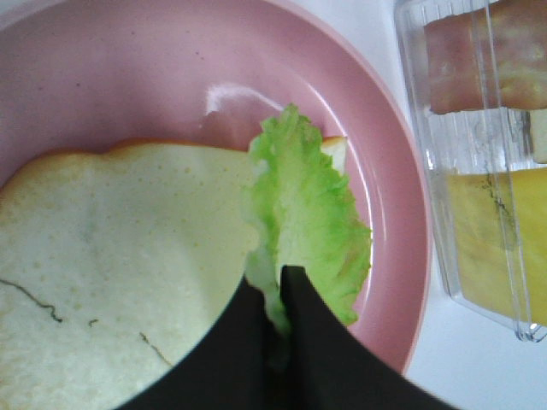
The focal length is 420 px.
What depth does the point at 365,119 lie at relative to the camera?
18.6cm

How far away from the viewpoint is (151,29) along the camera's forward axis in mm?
143

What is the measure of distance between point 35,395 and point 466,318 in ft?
0.810

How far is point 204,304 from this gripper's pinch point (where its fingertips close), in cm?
3.7

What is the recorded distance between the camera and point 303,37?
0.162 m

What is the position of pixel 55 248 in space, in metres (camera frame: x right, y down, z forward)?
(-0.063, 0.018, 0.123)

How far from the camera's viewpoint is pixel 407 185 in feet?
0.643

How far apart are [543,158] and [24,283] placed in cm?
29.9

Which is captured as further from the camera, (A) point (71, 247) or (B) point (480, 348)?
(B) point (480, 348)

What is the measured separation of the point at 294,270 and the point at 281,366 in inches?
1.09

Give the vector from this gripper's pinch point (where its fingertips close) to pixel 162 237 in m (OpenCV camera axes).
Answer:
(-0.036, -0.015, 0.017)

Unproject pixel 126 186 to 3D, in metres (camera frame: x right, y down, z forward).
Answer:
(-0.045, 0.000, 0.131)

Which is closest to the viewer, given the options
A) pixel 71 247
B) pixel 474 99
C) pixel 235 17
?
pixel 71 247

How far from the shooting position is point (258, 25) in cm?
15.6

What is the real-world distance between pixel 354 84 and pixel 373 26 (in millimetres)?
54

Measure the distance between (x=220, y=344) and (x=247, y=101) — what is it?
11.2 centimetres

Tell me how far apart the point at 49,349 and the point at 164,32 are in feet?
0.351

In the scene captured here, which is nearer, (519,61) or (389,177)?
(519,61)

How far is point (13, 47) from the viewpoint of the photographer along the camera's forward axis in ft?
0.379

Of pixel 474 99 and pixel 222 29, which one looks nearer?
pixel 222 29

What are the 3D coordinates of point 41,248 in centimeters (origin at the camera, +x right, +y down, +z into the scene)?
(-6.6, 1.8, 12.1)

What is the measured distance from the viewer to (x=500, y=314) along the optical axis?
229 mm

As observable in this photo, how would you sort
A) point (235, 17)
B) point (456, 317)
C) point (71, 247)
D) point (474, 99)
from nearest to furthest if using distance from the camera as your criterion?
point (71, 247)
point (235, 17)
point (474, 99)
point (456, 317)

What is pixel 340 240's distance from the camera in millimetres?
173

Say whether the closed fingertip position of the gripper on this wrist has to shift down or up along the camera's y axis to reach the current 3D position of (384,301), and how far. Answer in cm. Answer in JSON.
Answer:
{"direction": "down", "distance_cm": 2.5}

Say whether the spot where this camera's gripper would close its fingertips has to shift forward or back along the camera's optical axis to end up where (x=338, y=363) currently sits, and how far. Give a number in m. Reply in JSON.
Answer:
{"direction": "back", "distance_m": 0.049}

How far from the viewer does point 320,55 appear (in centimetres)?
16.8
